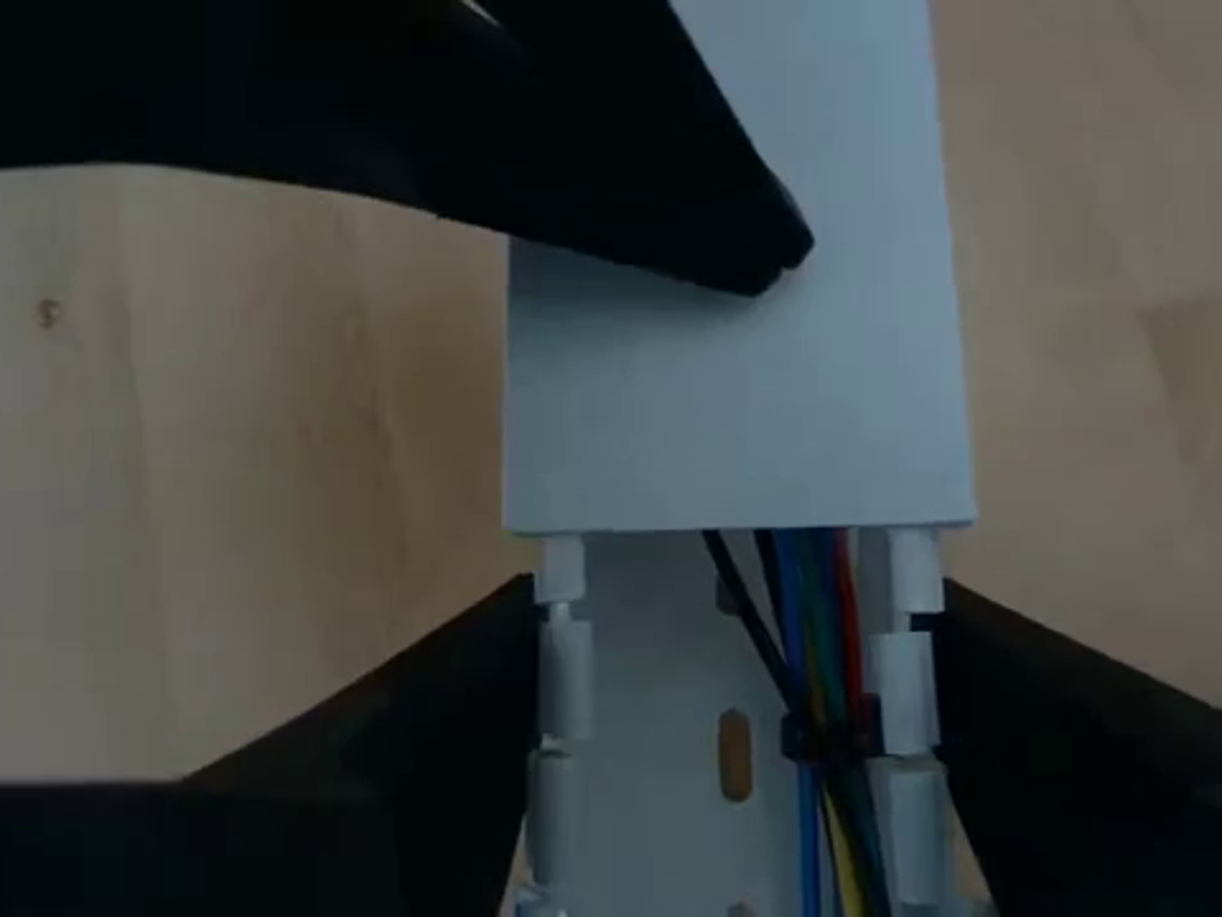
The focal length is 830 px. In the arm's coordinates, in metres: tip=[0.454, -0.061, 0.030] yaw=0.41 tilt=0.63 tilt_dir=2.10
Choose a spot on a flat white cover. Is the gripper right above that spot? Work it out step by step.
Flat white cover: at (731, 332)
Where the gripper would land: (738, 629)
Offset right in the picture ≈ 0.000 m
Offset up in the picture ≈ 0.026 m
Picture right, in the arm's axes = (cos(yaw), sin(yaw)) = (cos(0.41), sin(0.41)) = (0.917, 0.399)
Picture up, in the arm's axes = (-sin(yaw), cos(yaw)) = (-0.399, 0.917)
Move = offset right × picture right + offset up × picture up = 0.000 × (0.917, 0.399) + 0.026 × (-0.399, 0.917) = (-0.010, 0.024) m
Target = tip + move = (0.454, -0.061) + (-0.010, 0.024) = (0.444, -0.037) m
Distance to move = √((-0.010)² + 0.024²) = 0.026 m
Lined up (within 0.02 m)? 0.026 ≥ 0.02, so no
